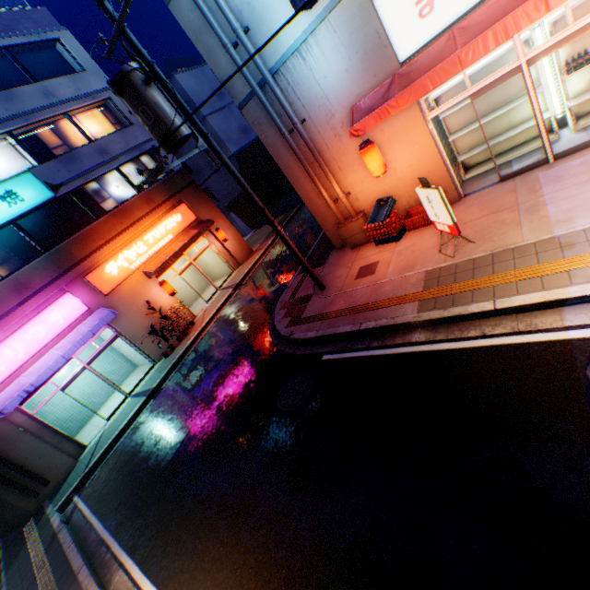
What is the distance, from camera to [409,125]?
7.69 meters

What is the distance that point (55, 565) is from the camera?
294 inches

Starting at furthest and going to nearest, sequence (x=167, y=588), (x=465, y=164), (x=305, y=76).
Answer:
(x=465, y=164) > (x=305, y=76) > (x=167, y=588)

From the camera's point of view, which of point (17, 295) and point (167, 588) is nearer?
point (167, 588)

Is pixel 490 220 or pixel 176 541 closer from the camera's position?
pixel 176 541

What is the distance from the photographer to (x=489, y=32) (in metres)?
5.38

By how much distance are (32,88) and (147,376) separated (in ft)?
46.6

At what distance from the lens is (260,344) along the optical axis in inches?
395

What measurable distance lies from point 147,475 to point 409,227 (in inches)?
412

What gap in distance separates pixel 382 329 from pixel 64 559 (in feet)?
32.0

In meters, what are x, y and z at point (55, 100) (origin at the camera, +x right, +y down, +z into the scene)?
(-11.28, -9.20, 13.91)

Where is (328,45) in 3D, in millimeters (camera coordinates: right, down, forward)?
(825, -6115, 7234)

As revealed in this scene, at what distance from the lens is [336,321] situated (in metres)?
7.80

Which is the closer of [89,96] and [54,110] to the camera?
[54,110]

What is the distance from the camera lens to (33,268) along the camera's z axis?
1202 centimetres

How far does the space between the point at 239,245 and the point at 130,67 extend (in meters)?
13.9

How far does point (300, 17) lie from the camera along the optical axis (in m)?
7.09

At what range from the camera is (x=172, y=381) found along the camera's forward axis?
41.0 feet

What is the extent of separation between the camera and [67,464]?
11.5 m

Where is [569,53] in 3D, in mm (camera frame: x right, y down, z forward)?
(6530, -5739, 7023)

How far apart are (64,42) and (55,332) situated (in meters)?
14.5

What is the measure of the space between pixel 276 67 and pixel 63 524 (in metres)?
14.5

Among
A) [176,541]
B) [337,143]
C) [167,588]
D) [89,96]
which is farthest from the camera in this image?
[89,96]
